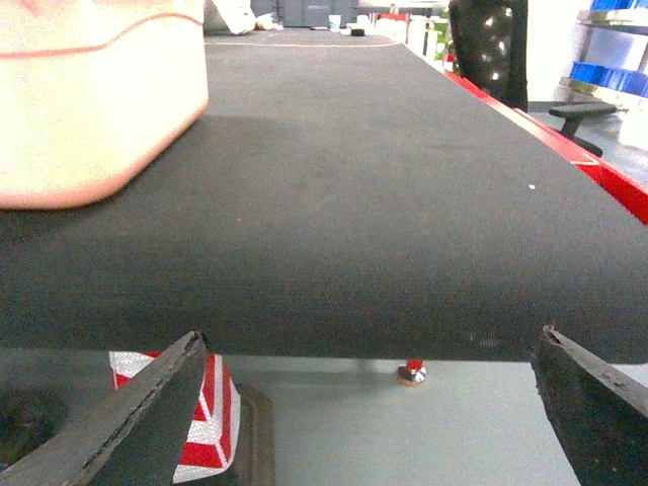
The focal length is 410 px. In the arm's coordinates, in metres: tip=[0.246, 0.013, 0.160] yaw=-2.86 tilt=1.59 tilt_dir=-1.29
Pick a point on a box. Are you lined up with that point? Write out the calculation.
Box: pixel (104, 78)
Spot straight below the gripper: (357, 465)
Offset right in the image ≈ -0.146 m
Offset up in the image ≈ 0.182 m
Image right, in the arm's axes = (cos(yaw), sin(yaw)) = (cos(-2.86), sin(-2.86)) = (-0.961, -0.278)
Image up, in the arm's axes = (-sin(yaw), cos(yaw)) = (0.278, -0.961)
Move = offset right · image right + offset up · image up = -0.146 · (-0.961, -0.278) + 0.182 · (0.278, -0.961) = (0.191, -0.134) m
New position = tip + move = (0.246, 0.013) + (0.191, -0.134) = (0.437, -0.121) m
Length of the move = √(0.191² + (-0.134)²) = 0.233 m
Lined up (within 0.02 m)? 0.233 ≥ 0.02, so no
